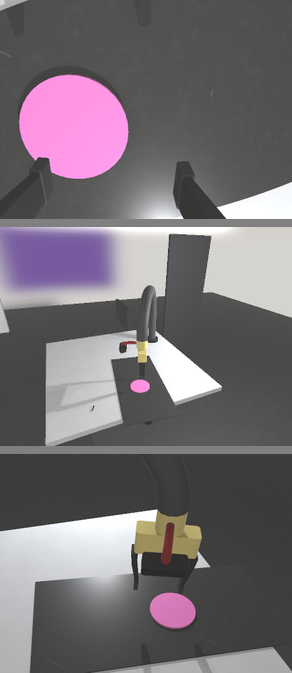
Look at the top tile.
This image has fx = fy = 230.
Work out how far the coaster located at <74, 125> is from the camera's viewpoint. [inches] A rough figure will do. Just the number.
7
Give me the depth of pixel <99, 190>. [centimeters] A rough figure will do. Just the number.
21
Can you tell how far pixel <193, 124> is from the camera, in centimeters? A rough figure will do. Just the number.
20
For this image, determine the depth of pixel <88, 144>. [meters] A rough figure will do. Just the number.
0.19
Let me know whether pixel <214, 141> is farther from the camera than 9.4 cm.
Yes.
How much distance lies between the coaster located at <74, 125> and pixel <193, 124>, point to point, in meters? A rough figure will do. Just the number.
0.10
